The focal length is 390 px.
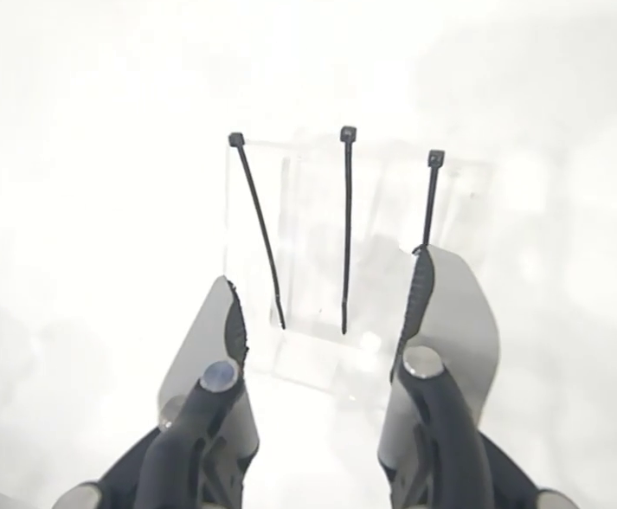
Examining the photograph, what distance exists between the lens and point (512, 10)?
0.434 feet

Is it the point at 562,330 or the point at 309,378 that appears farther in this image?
the point at 309,378

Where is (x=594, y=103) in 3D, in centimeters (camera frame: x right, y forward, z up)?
(10.1, 12.9, 5.3)

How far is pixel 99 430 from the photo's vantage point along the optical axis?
28.5 cm

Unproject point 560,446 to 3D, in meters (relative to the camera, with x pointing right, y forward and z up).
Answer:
(0.111, 0.153, -0.085)

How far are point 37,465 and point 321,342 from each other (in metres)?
0.293

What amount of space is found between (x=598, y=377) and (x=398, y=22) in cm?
16.2

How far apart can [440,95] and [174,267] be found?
16.2 centimetres

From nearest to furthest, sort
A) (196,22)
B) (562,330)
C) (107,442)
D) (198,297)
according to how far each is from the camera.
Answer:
(562,330) < (196,22) < (198,297) < (107,442)

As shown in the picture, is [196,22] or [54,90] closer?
[196,22]

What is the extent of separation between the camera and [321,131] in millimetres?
171

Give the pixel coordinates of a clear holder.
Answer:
[377, 194]

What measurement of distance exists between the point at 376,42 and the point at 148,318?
0.194m

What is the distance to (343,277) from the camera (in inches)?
7.11

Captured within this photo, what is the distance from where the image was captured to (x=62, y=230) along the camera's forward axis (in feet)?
0.829

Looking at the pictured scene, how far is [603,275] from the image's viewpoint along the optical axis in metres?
0.137

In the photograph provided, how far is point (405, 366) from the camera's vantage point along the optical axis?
74 millimetres

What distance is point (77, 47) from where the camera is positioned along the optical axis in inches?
8.47
